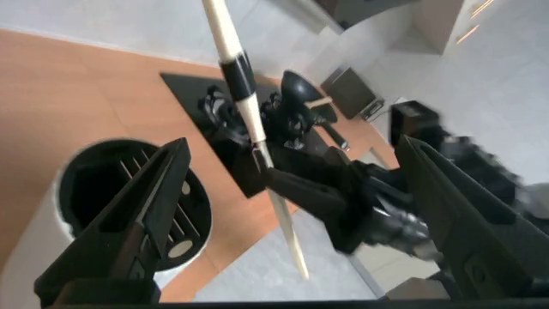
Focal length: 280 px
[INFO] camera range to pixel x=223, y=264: 52.2 centimeters
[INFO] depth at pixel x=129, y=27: 66.8 centimeters
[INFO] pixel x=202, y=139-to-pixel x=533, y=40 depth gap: 78.7 centimeters
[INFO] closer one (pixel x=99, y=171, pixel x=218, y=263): pixel x=99, y=171
